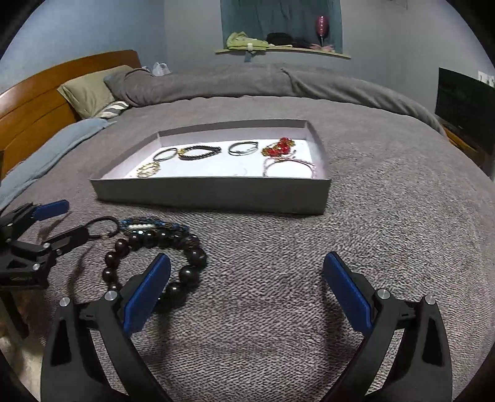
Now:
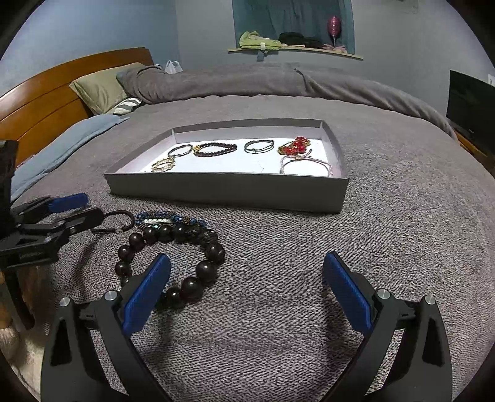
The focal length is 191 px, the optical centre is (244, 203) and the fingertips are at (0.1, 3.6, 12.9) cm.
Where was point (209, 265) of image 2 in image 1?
[191, 270]
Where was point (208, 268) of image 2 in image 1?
[191, 273]
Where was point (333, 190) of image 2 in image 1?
[316, 191]
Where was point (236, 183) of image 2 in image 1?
[219, 186]
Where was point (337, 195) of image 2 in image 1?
[320, 196]
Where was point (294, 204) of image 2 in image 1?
[276, 206]
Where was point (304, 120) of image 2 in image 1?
[288, 120]
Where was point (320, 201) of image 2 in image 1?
[303, 203]
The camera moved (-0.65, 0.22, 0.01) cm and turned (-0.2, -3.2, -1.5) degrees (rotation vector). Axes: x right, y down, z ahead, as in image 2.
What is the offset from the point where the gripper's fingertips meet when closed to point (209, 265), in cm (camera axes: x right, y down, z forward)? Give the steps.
Match in image 1: (191, 270)
Lens distortion: small
With the camera's turn undone = (191, 270) rotated by (0.2, 3.2, 1.5) degrees = (201, 267)
Shift in x = 201 − 209 = -8 px, too small to triangulate
Depth by eye ≈ 11.8 cm
Right of the camera ≈ -2.3 cm
Down from the camera ≈ 4.1 cm
From the fingertips = (right, down, depth) − fingertips = (-2.3, 4.1, 11.8) − (0.1, 3.6, 12.9) = (-2.4, 0.5, -1.1) cm
Is that point where the fingertips would close? maybe
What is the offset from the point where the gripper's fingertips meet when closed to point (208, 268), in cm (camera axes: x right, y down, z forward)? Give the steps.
Match in image 1: (191, 273)
Lens distortion: small
With the camera's turn undone = (191, 273) rotated by (0.2, 3.2, 1.5) degrees = (201, 270)
Shift in x = 201 − 208 = -7 px, too small to triangulate
Depth by eye ≈ 11.7 cm
Right of the camera ≈ -2.3 cm
Down from the camera ≈ 4.2 cm
From the fingertips = (right, down, depth) − fingertips = (-2.3, 4.2, 11.7) − (0.1, 3.6, 12.9) = (-2.4, 0.6, -1.2) cm
Is that point where the fingertips would close? maybe
